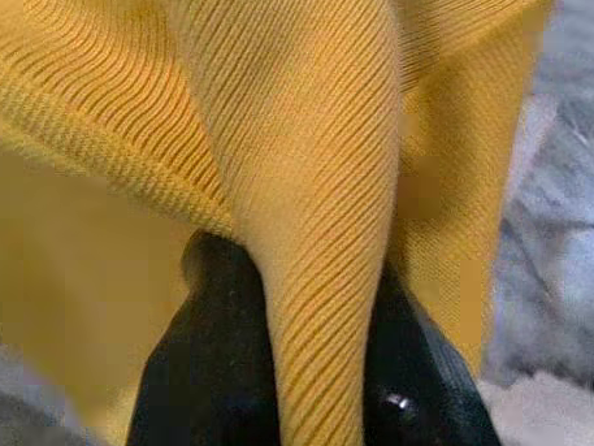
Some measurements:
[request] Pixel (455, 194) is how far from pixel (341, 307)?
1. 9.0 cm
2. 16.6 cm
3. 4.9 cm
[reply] 3. 4.9 cm
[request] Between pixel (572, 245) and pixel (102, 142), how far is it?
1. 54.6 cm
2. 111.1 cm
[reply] 2. 111.1 cm
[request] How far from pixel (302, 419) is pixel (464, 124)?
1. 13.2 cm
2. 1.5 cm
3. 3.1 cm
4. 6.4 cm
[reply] 4. 6.4 cm
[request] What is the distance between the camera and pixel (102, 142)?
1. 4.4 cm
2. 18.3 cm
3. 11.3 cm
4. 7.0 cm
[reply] 4. 7.0 cm
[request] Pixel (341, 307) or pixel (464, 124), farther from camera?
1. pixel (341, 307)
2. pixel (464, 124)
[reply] 2. pixel (464, 124)
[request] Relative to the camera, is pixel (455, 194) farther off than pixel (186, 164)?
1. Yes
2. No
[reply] 1. Yes
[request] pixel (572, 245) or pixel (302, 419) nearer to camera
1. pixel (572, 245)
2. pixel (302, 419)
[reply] 2. pixel (302, 419)
